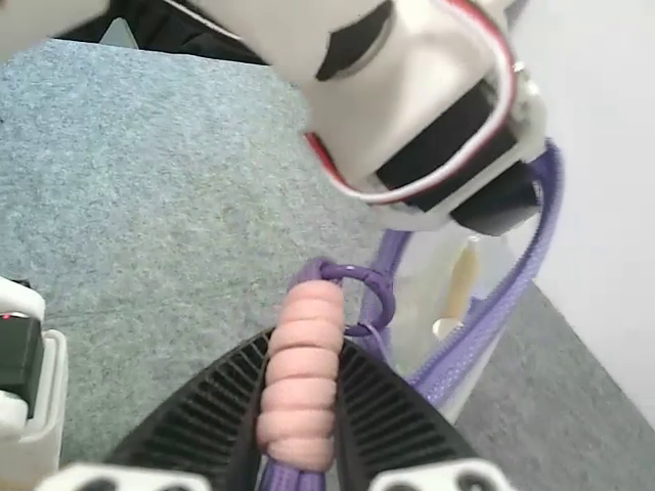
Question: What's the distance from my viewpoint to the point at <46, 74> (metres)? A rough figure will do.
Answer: 0.49 m

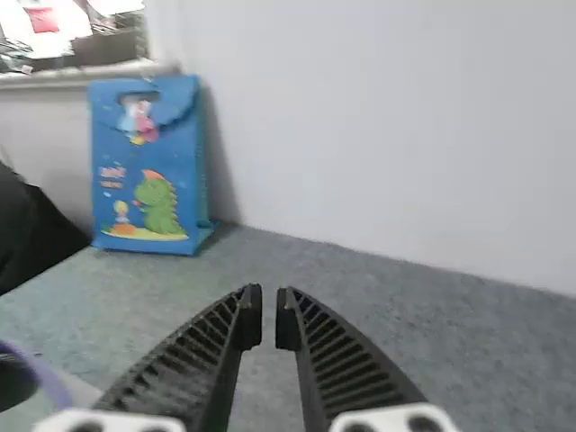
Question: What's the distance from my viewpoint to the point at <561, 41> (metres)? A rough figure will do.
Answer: 0.36 m

